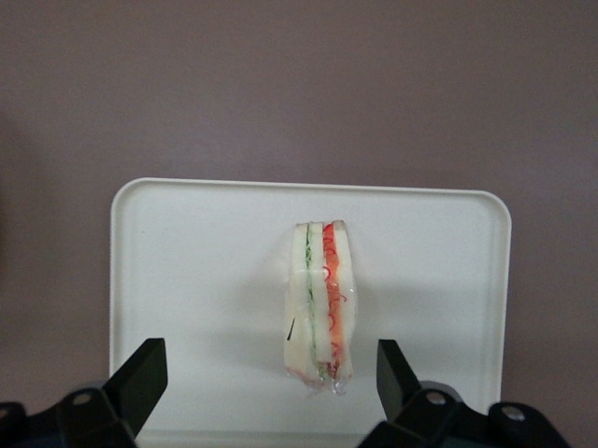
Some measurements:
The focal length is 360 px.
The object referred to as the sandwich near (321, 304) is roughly 15 centimetres long.
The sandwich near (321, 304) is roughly 6 centimetres across.
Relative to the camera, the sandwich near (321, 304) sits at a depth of 30 centimetres.
